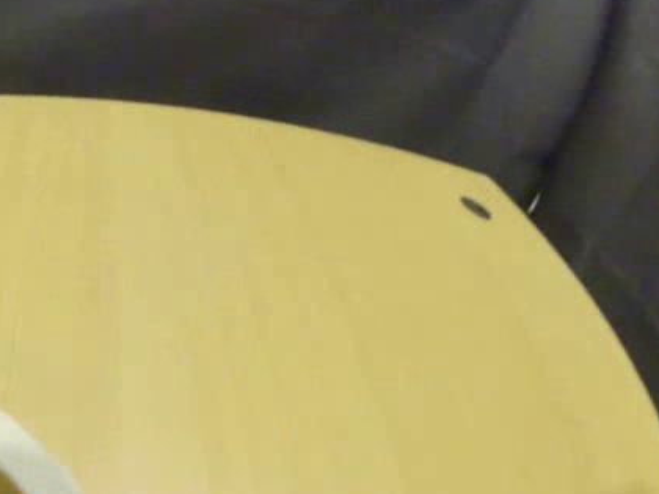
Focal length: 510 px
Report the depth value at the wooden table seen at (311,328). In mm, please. 471 millimetres.
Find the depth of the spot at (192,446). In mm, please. 320 millimetres.
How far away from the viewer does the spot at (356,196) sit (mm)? 737 millimetres.
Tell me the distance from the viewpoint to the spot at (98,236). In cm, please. 46.4 centimetres.
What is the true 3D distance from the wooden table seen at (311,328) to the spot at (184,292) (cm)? 12.6 centimetres.
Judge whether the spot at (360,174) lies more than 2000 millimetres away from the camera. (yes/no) No.
